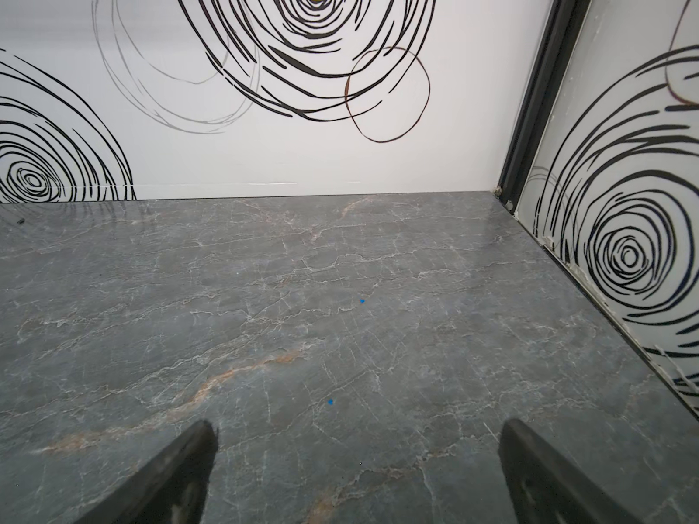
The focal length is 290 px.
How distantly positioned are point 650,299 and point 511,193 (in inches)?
9.76

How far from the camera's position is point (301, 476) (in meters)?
0.175

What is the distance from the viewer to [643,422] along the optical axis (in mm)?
192

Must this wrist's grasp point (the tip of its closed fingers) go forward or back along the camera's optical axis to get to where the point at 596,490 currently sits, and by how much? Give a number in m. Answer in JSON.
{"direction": "back", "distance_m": 0.032}

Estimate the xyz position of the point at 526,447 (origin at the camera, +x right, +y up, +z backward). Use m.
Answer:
(0.050, -0.048, -0.080)

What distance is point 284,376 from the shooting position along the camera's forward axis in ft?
0.737

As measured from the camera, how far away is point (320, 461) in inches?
7.11

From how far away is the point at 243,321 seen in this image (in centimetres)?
26.6

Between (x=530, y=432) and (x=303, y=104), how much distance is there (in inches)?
17.45

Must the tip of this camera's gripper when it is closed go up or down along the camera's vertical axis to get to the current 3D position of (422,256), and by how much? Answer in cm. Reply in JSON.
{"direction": "up", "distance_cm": 5.6}

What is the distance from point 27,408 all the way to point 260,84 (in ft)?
1.294

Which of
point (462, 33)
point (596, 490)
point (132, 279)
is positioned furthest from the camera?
point (462, 33)

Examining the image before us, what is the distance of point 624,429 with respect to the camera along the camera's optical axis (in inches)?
7.44

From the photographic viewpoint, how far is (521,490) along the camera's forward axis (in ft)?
0.269

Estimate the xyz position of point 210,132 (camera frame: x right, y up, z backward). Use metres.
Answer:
(-0.205, 0.179, -0.441)

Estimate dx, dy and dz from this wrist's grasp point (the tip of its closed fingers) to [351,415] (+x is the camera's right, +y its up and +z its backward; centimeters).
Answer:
(-0.3, -4.8, -10.6)

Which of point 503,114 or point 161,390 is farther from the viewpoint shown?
point 503,114

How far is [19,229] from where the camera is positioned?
1.272 feet

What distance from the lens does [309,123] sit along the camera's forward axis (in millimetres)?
437

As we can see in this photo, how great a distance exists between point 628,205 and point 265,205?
0.439 meters

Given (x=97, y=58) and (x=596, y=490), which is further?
(x=97, y=58)

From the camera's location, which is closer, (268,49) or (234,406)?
(234,406)

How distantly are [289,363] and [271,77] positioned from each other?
362mm

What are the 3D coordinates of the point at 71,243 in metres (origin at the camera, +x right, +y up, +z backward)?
(-0.331, 0.020, -0.362)

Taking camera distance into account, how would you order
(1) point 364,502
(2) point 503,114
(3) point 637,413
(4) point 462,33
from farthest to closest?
(2) point 503,114, (4) point 462,33, (3) point 637,413, (1) point 364,502

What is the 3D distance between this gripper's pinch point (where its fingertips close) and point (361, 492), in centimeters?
10.3

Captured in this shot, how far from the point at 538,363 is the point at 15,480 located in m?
0.351
